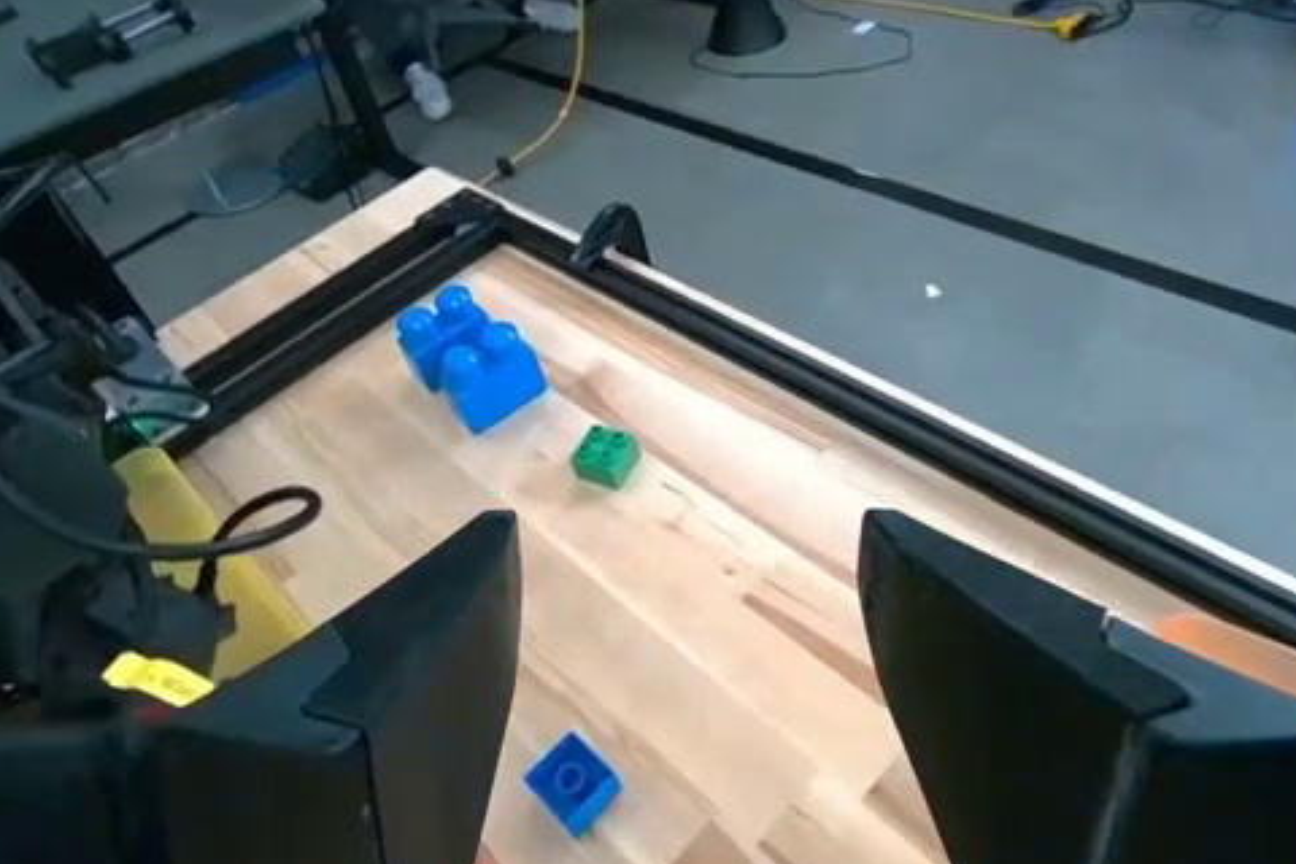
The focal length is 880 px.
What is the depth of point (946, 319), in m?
1.874
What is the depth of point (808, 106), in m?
2.654
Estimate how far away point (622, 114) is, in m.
2.844
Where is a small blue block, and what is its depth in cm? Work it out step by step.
Pixel: (576, 784)
Edges: (546, 755), (603, 812)
Size in the image = sqrt((603 - 546)^2 + (812 - 755)^2) = 81 px
Actual size: about 3.8 cm
Distance = focal length * actual size / size in the image = 880 * 3.8 / 81 = 41.3 cm
